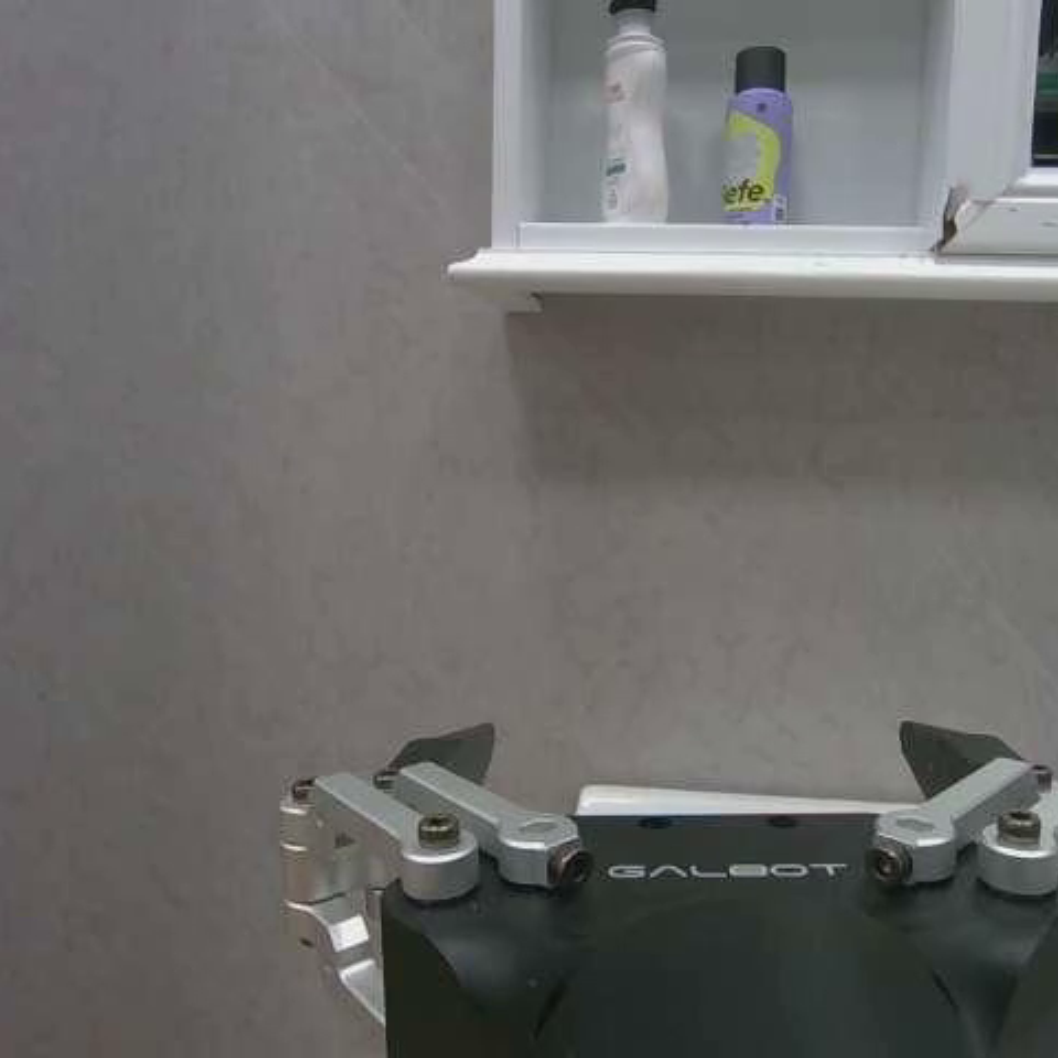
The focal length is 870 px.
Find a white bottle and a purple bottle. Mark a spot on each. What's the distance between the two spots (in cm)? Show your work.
White bottle: pixel (633, 177), depth ≈ 54.3 cm
Purple bottle: pixel (761, 109), depth ≈ 54.4 cm
Offset in the image plane ≈ 9.2 cm
Depth offset = 54.4 - 54.3 = 0.1 cm
Distance = sqrt(offset in the image plane^2 + depth offset^2) = sqrt(9.2^2 + 0.1^2) = 9.2 cm
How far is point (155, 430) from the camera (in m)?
0.672
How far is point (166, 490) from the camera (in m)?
0.677
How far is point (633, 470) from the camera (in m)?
0.640
